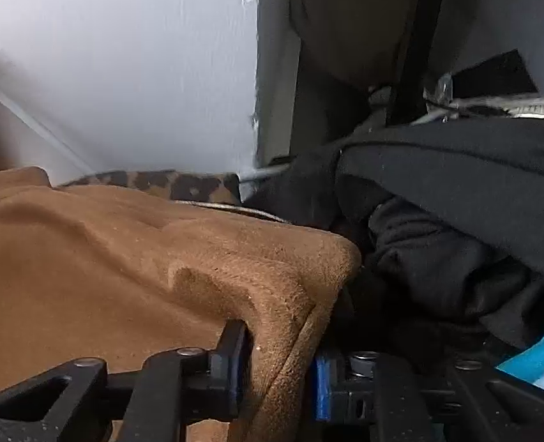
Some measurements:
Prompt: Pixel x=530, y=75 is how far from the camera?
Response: Roughly 15 in

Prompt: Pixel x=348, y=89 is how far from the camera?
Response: Roughly 21 in

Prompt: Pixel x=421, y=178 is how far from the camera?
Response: Roughly 8 in

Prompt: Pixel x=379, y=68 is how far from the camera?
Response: Roughly 20 in

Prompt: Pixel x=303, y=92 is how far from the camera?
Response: Roughly 19 in

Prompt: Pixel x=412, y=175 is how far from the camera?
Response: Roughly 8 in

